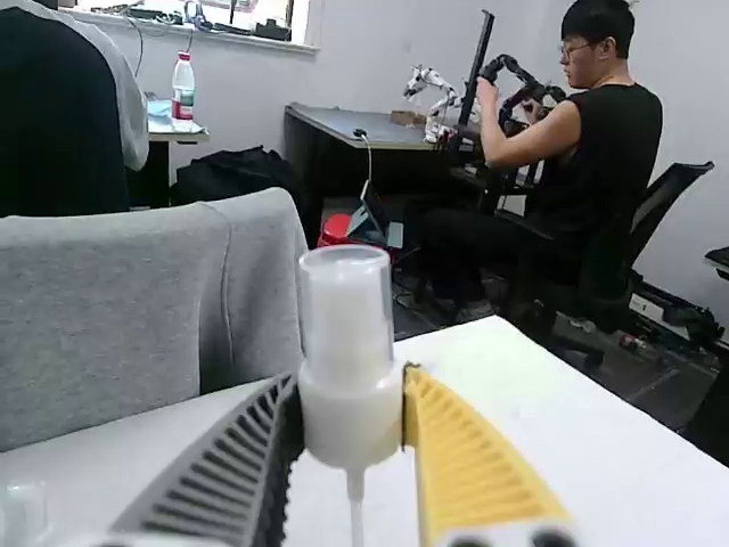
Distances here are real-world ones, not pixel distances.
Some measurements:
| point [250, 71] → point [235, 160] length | 0.60 meters |
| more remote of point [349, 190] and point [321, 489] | Point [349, 190] |
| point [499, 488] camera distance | 0.08 meters |
